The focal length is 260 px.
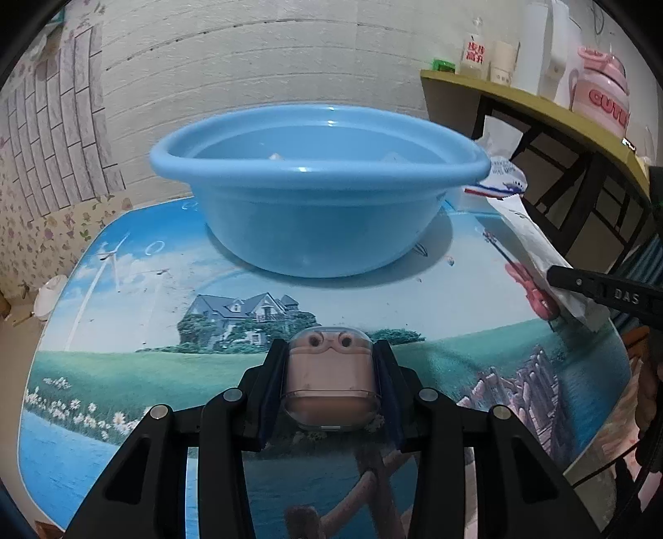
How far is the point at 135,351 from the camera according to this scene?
0.406 ft

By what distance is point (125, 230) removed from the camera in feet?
0.729

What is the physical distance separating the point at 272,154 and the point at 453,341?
0.257m

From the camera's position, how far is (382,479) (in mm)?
88

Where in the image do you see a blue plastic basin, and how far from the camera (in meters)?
(319, 183), 0.081 meters

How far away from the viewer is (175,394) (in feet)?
0.361

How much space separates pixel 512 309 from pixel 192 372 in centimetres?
22.8

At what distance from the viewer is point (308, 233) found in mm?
125

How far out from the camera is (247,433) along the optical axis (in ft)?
0.206

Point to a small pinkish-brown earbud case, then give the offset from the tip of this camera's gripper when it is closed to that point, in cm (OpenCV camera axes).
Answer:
(330,384), offset (0.0, 0.5, -3.8)

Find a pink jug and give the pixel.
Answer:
[601, 85]

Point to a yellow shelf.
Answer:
[535,104]

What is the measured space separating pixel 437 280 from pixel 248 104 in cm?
62.1

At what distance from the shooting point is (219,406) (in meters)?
0.068

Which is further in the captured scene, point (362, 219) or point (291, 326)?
point (291, 326)

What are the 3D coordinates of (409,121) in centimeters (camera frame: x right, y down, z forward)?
(8.4, -17.1, 22.5)

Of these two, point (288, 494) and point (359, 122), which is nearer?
point (288, 494)

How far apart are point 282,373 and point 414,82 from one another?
2.488 ft

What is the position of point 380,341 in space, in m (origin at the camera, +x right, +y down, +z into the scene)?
(0.023, 0.027, 0.113)

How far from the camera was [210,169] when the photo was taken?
0.083m

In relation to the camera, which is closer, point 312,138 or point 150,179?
point 312,138
